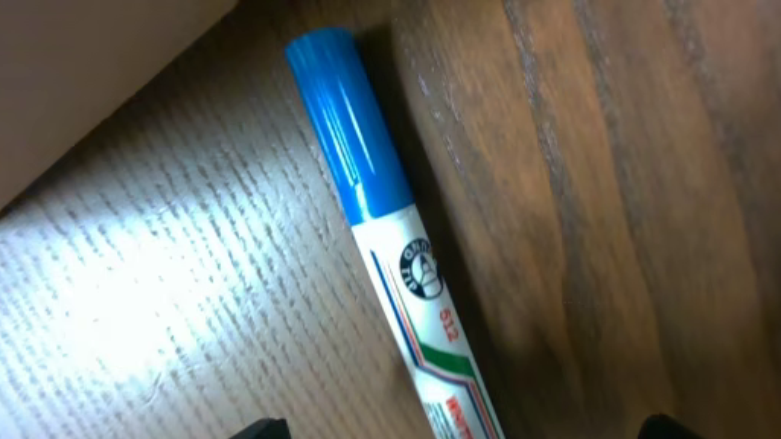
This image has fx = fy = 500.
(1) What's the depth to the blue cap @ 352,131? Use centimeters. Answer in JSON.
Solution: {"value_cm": 10}
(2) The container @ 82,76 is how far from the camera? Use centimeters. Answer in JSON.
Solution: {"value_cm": 9}
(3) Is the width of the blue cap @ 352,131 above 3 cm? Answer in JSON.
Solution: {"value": false}
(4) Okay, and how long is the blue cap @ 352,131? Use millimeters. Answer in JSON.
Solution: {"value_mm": 38}
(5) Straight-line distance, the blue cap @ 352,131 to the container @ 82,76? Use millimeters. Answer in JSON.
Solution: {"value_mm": 51}
